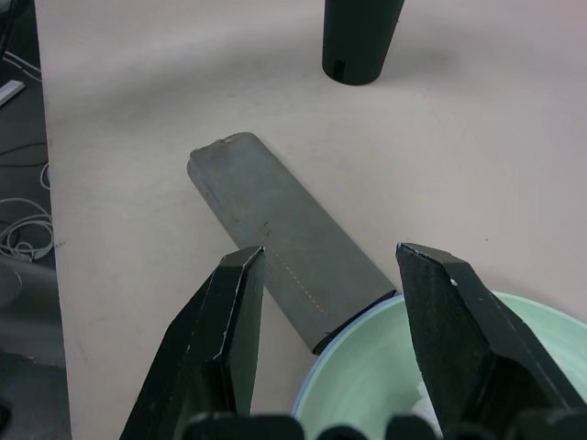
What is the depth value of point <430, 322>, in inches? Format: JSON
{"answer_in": 2.9}
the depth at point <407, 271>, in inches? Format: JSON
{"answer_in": 3.6}
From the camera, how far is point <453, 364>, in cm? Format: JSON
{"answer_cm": 6.4}
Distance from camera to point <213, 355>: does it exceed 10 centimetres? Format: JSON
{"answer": false}
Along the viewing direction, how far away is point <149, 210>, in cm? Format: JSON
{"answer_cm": 20.6}
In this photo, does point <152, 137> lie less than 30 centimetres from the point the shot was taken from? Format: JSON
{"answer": true}
